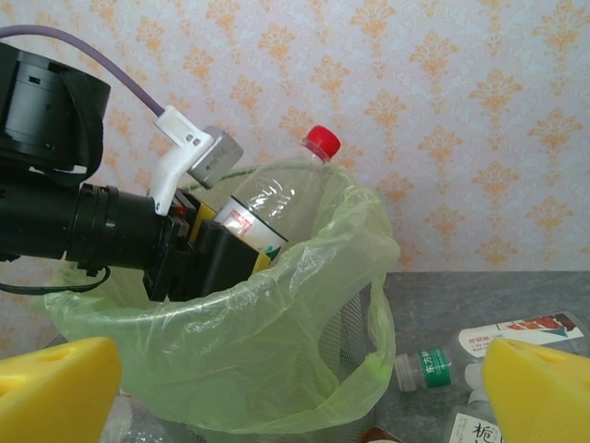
Which is the far one, the surface at <28, 309> or the red cap at pixel <322, 143>?
A) the surface at <28, 309>
B) the red cap at pixel <322, 143>
Answer: A)
So how far away from us is the surface at <403, 243> in this picture?
A) 130.2 cm
B) 272.1 cm
C) 62.3 cm
D) 568.6 cm
Answer: C)
How much deeper does the surface at <123, 48> sit in the image than the surface at <166, 195>?
A) 17.2 cm
B) 77.2 cm
C) 8.1 cm
D) 36.4 cm
Answer: D)
distance from camera to the surface at <184, 17>?
A) 12.7 cm
B) 56.4 cm
C) 118.7 cm
D) 26.8 cm
Answer: B)
I want to know how far the red cap at pixel <322, 143> is from the surface at <123, 48>.
A) 27.7 cm
B) 48.9 cm
Answer: B)
the depth at the surface at <113, 271>?
A) 36.3 cm
B) 70.3 cm
Answer: A)
Depth of the surface at <379, 99> from the viewer?
A) 10.2 cm
B) 17.7 cm
C) 30.5 cm
D) 52.5 cm
Answer: D)
